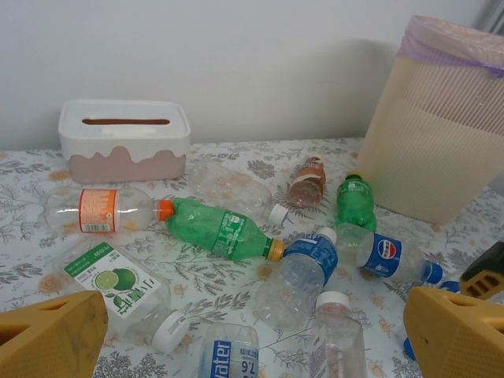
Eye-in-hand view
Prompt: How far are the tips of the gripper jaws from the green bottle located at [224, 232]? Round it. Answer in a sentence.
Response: I'd put it at 0.31 meters.

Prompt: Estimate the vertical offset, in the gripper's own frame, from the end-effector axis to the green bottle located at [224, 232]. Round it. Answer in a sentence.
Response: Shift 0.15 meters down.

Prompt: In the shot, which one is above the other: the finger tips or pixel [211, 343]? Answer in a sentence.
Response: In the shot, the finger tips are above pixel [211, 343].

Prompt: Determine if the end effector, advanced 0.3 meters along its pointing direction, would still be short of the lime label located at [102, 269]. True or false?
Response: false

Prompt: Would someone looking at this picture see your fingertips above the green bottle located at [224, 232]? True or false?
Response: False.

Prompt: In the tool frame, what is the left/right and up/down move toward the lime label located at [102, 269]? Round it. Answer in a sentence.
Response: It's 0.16 meters to the left and 0.15 meters down in the gripper's frame.

